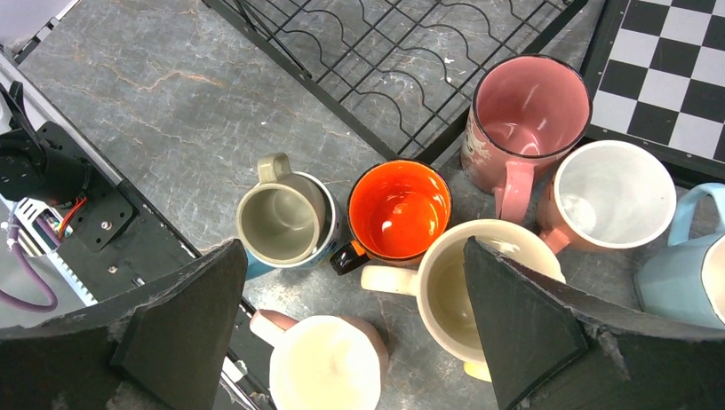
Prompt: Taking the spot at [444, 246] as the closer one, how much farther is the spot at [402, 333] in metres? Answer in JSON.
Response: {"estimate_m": 0.119}

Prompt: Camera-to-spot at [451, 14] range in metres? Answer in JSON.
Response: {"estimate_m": 0.430}

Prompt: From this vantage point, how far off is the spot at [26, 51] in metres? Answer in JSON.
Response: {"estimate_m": 0.560}

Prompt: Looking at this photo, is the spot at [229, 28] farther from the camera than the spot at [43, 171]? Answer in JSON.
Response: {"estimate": true}

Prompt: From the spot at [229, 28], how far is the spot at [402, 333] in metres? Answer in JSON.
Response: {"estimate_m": 0.435}

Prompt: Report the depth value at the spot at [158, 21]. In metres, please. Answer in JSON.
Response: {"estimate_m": 0.522}

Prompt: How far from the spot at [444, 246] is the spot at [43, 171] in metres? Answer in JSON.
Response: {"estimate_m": 0.423}

